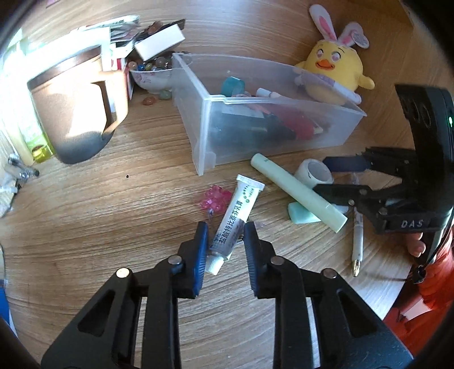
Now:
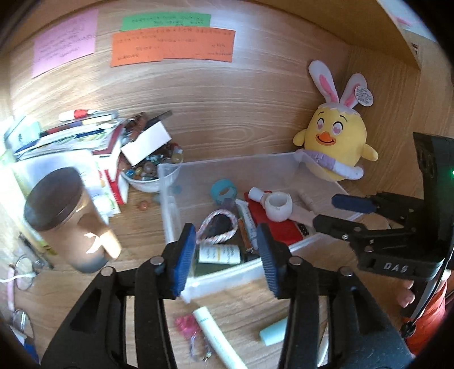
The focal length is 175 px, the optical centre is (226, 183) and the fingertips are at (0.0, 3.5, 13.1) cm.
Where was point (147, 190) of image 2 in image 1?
[156, 83]
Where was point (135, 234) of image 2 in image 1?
[139, 122]
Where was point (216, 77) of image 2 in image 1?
[227, 3]
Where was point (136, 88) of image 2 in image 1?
[151, 5]
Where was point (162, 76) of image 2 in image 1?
out of view
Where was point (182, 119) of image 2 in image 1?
[192, 34]
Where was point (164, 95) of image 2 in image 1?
[177, 13]
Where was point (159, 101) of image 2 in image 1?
[172, 17]
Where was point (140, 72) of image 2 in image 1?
out of view
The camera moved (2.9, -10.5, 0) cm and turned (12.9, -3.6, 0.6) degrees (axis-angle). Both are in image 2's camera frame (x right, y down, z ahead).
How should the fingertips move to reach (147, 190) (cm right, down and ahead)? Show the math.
In image 1: (156, 83)
Lens distortion: too large to triangulate
Depth ≈ 25.0 cm
Right of the camera ≈ -12.2 cm
Down from the camera ≈ 1.0 cm
Offset = (right, down, depth) - fingertips = (-12.2, 1.0, 25.0) - (0.0, 3.5, 13.1) = (-12.2, -2.5, 11.9) cm
Is that point where the fingertips would close? no
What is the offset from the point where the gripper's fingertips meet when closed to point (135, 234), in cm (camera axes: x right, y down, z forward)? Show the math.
In image 1: (139, 122)
Lens distortion: too large to triangulate
Depth ≈ 21.9 cm
Right of the camera ≈ -13.0 cm
Down from the camera ≈ 7.3 cm
Offset = (right, down, depth) - fingertips = (-13.0, 7.3, 21.9) - (0.0, 3.5, 13.1) = (-13.0, 3.8, 8.8) cm
Is that point where the fingertips would close? no
